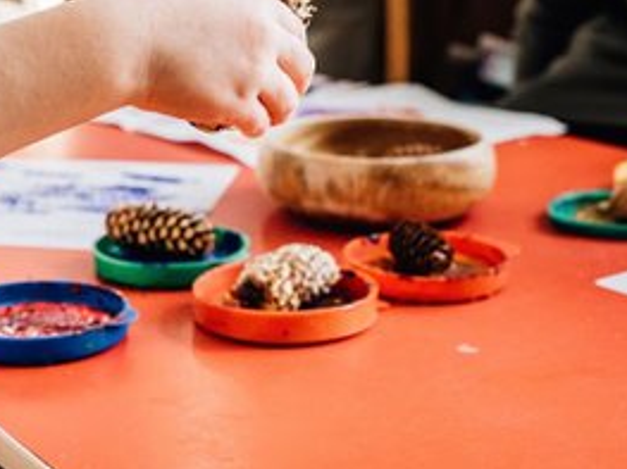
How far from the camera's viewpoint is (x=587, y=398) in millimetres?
787

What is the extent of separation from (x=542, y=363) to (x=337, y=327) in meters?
0.12

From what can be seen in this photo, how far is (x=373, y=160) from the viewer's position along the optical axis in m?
1.08

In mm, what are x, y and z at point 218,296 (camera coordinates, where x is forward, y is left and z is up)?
(902, 57, -37)

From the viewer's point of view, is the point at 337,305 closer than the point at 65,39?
No

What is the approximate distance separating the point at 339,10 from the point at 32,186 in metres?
1.66

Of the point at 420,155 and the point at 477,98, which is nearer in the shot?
the point at 420,155

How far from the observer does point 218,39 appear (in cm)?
70

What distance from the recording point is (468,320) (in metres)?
0.91

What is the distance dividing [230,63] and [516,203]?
536 mm

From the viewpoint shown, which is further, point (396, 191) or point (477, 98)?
point (477, 98)

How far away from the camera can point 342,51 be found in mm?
2870

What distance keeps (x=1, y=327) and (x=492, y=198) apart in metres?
0.48

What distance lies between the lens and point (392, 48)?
8.44 ft

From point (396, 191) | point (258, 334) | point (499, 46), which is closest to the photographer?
point (258, 334)

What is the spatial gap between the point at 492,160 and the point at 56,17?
51 cm

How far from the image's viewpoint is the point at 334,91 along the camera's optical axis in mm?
1653

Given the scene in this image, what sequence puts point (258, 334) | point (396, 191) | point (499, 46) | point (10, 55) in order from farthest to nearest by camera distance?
point (499, 46)
point (396, 191)
point (258, 334)
point (10, 55)

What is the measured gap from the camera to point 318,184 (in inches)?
42.8

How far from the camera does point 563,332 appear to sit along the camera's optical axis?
0.89 meters

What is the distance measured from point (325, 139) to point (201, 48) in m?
0.52

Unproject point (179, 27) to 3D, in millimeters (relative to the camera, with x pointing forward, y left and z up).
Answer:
(694, 62, 97)

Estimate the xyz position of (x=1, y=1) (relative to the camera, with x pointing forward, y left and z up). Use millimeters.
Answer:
(2397, 507, 379)
